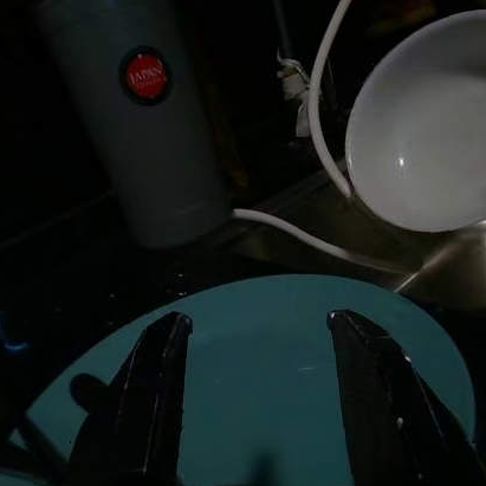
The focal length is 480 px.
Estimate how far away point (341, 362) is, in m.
0.103
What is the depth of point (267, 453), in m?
0.196
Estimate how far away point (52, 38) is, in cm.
40.7
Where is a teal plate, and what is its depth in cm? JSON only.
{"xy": [263, 402], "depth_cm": 22.4}
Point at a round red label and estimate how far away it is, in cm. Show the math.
Position in the image: (147, 81)
Edge pixels: (146, 53), (146, 99)
Size in the image = 99 − 53 = 46 px
Real size ≈ 3.8 cm
Distance = focal length × real size ÷ size in the image = 480 × 3.8 ÷ 46 = 39.7 cm
